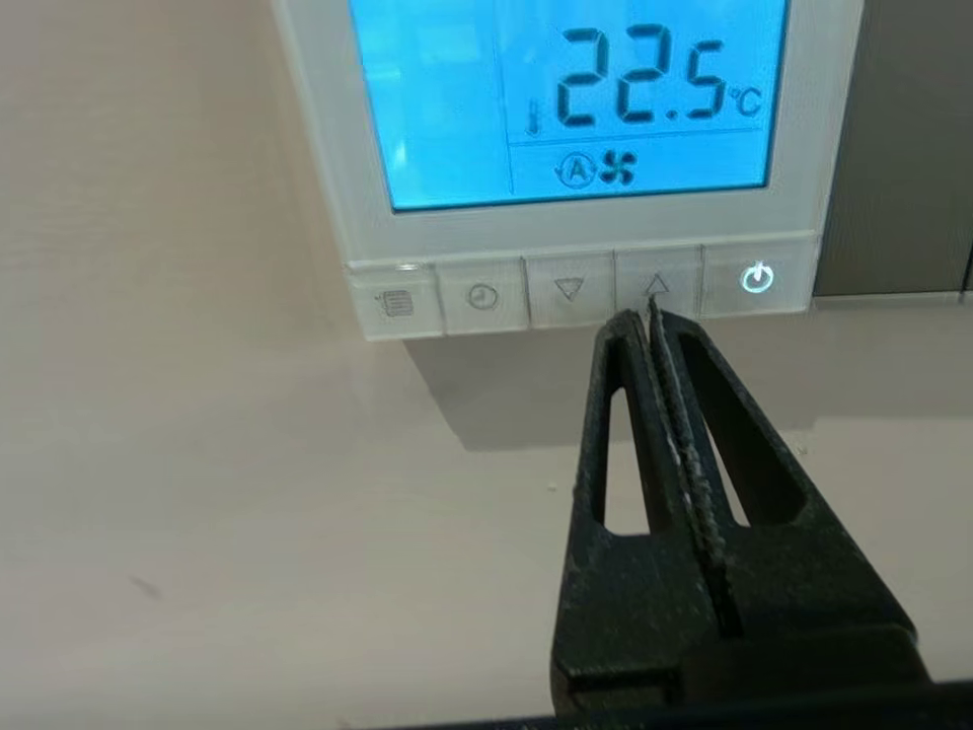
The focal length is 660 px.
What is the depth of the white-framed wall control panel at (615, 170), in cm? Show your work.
Actual span ≈ 8.4 cm
Edges: (320, 170), (832, 170)
Apparent span = 832 - 320 = 512 px
Distance = focal length · actual span / apparent span = 660 · 8.4 / 512 = 10.8 cm
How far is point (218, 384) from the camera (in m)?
0.149
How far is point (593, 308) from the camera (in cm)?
12.1
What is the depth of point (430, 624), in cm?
19.7
